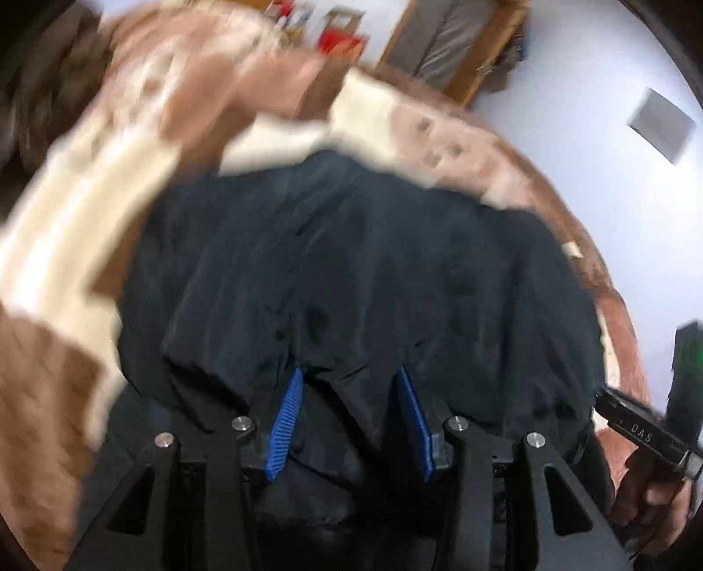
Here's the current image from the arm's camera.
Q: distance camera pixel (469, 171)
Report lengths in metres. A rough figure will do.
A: 0.45
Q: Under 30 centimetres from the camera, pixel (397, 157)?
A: no
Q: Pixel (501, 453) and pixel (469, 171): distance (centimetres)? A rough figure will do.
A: 53
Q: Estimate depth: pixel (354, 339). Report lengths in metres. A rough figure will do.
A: 0.11
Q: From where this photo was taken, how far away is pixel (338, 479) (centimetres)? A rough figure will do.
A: 9
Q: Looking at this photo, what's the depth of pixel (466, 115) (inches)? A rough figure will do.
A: 34
